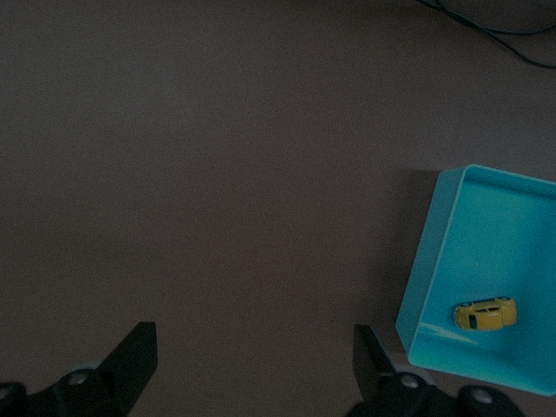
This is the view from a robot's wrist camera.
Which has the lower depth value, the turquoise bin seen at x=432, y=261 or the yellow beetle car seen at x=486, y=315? turquoise bin
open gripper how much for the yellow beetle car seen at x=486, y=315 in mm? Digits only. 50
